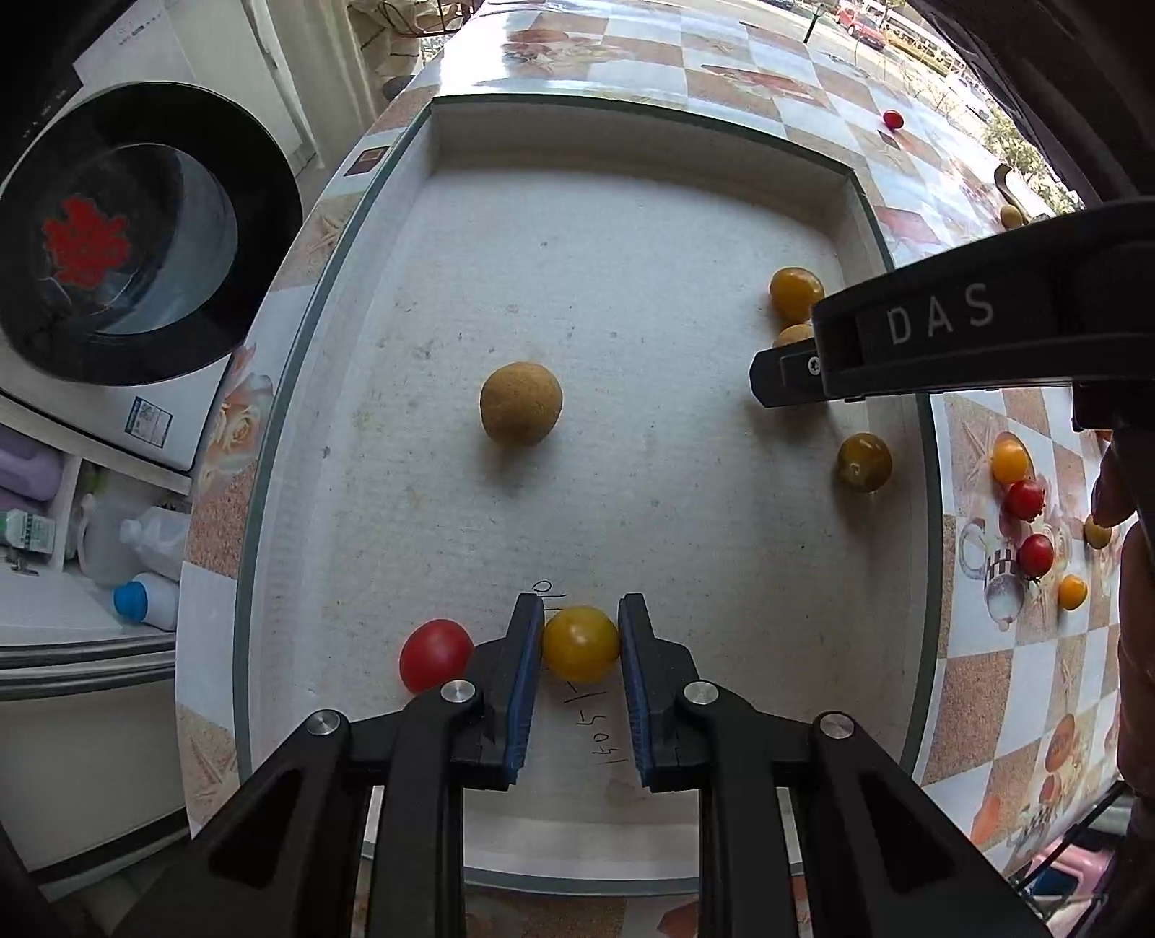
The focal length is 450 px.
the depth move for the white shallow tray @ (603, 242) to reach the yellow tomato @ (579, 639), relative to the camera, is closer
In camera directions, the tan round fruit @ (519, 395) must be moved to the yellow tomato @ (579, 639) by 1.7 cm to the right, 6.4 cm down and 1.1 cm back.
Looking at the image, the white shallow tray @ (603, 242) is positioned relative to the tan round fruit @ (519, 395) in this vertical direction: up.
